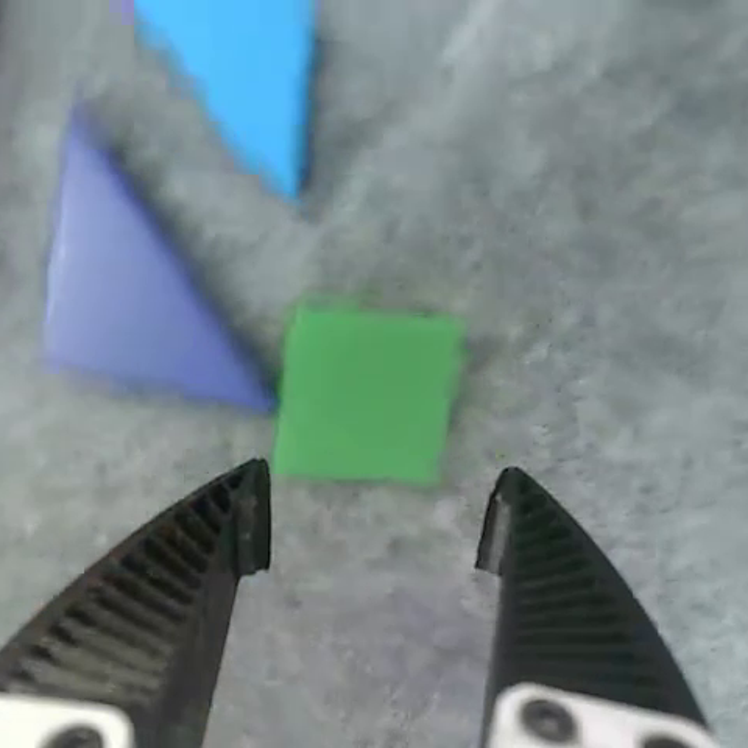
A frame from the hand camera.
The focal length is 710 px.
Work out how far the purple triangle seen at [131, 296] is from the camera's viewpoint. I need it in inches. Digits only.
5.3
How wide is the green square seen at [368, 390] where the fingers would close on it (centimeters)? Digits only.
3.5
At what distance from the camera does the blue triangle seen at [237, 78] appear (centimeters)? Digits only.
12.7
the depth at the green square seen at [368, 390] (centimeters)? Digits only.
14.1
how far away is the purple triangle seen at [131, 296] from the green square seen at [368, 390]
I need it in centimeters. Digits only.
5.0
